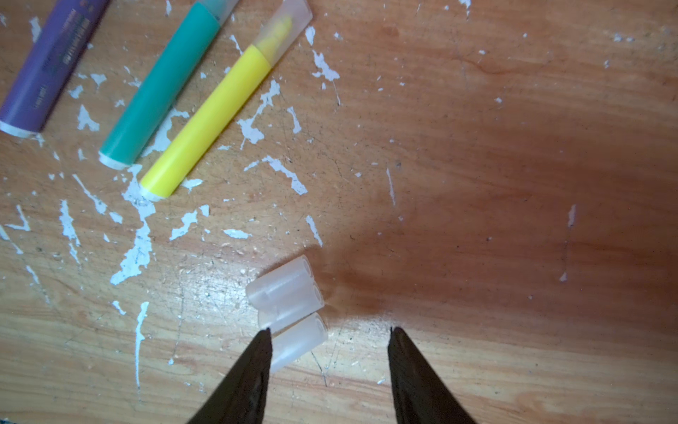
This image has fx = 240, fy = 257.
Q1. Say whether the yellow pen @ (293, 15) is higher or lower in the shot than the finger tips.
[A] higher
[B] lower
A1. [A] higher

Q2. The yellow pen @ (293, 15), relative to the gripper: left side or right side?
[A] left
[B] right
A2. [A] left

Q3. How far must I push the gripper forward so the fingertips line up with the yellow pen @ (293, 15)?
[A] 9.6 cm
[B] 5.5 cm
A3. [A] 9.6 cm

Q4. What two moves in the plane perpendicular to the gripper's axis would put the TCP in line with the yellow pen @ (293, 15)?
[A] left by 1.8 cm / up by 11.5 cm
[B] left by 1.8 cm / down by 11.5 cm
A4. [A] left by 1.8 cm / up by 11.5 cm

